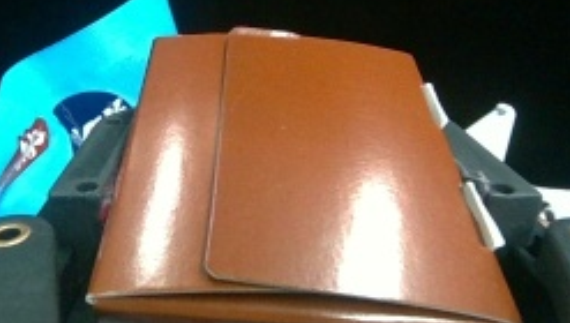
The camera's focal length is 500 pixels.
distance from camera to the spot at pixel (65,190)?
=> around 0.075 m
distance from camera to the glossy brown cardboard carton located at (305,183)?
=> around 0.079 m
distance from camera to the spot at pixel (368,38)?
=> around 1.081 m
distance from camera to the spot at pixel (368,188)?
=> around 0.081 m
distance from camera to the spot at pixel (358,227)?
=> around 0.075 m
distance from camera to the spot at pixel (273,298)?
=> around 0.067 m
